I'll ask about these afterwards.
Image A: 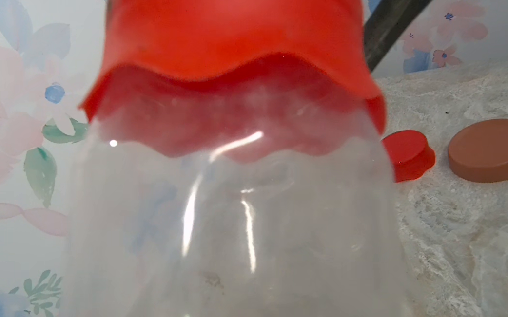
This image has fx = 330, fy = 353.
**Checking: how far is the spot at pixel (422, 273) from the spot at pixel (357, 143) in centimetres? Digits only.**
32.7

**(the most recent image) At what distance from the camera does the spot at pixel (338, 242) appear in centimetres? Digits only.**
7.0

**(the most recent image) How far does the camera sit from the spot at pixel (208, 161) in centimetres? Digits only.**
6.5

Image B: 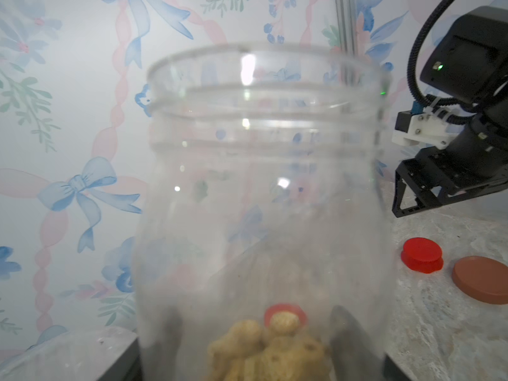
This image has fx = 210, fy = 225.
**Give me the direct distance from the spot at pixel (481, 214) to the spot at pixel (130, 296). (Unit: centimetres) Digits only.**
88.4

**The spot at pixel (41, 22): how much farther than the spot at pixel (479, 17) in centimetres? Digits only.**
16.4

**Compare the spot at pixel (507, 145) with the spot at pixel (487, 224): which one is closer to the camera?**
spot at pixel (507, 145)

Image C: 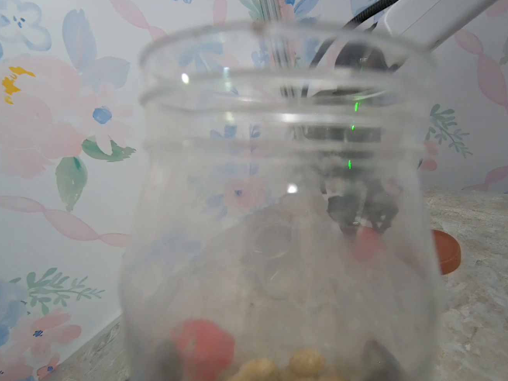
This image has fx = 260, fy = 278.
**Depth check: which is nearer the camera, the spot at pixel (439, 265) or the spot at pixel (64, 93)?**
spot at pixel (439, 265)

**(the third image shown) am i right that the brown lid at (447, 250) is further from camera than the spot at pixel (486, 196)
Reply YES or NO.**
NO

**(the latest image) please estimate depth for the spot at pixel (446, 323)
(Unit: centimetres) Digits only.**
30.8

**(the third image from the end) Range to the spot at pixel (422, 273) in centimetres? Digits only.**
34.7

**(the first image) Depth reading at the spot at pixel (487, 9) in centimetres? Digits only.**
55.4

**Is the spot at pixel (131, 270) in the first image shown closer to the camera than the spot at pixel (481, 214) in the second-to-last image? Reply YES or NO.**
YES

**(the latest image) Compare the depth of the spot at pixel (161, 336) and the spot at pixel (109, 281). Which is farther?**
spot at pixel (109, 281)

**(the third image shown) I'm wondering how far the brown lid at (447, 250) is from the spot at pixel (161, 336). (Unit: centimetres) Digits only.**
41.2

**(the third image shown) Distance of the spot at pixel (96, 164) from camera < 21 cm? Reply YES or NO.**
NO

